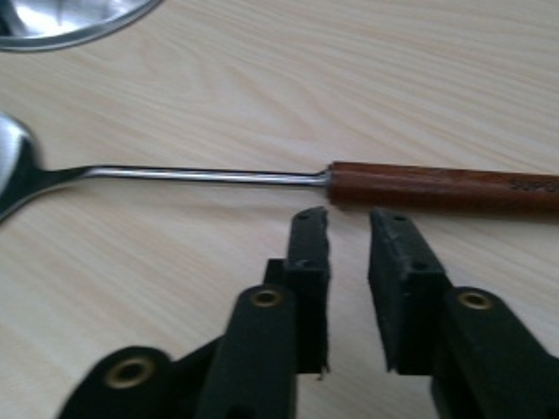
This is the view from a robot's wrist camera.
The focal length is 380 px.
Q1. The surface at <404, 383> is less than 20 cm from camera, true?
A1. yes

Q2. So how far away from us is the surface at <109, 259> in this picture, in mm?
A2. 156 mm

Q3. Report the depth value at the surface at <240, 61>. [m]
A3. 0.209 m

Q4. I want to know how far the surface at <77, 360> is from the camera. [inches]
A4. 5.4 in

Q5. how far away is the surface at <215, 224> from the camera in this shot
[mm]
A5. 159 mm

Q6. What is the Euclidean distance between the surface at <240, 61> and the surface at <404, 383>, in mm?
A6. 175 mm

